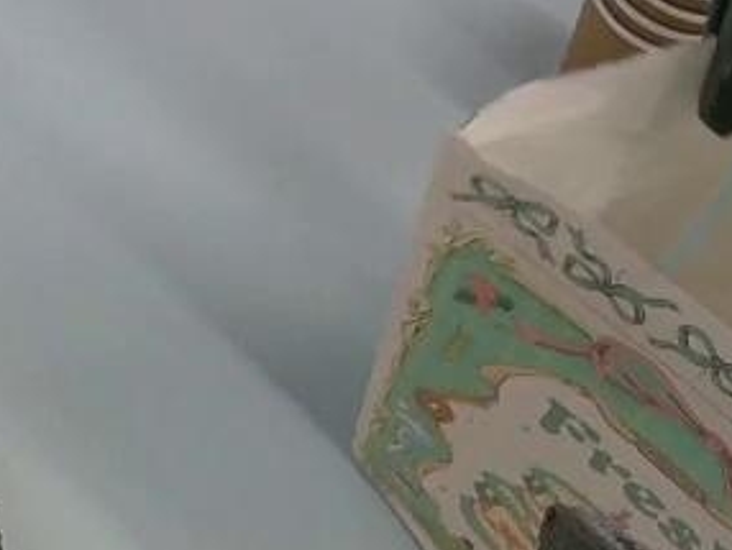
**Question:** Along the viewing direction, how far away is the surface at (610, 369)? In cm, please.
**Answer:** About 27.7cm.

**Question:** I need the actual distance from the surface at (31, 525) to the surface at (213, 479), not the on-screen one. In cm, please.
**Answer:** About 9.0cm.

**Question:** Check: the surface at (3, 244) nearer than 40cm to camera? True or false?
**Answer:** False.

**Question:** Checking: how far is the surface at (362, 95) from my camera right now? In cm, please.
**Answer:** About 61.2cm.

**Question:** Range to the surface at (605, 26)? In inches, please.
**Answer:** About 22.0in.

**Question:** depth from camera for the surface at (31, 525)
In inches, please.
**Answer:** About 17.9in.

